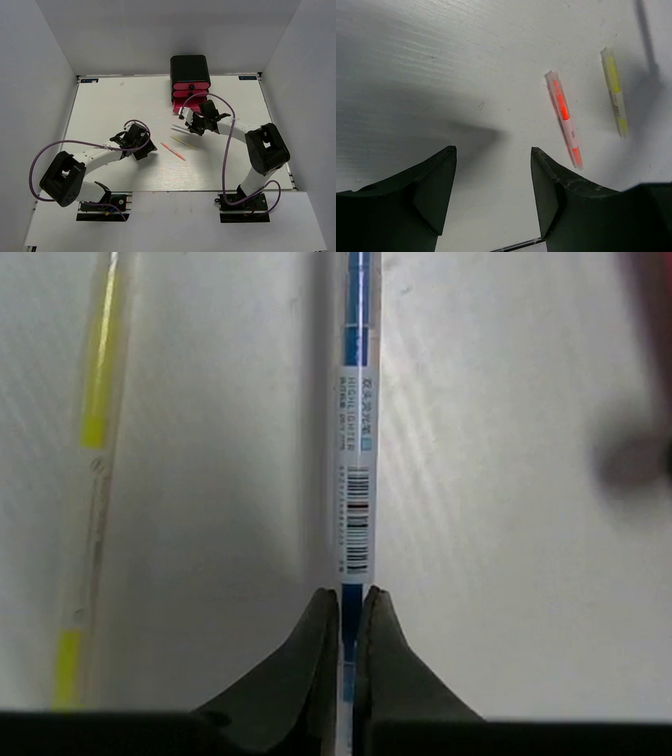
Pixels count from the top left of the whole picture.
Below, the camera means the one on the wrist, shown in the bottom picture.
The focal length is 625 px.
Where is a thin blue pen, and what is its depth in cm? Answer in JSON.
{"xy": [355, 382], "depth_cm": 13.7}
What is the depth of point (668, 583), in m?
0.195
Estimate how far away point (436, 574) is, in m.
0.182
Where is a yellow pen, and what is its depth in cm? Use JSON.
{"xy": [96, 462], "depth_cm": 16.2}
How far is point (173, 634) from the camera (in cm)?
17.3
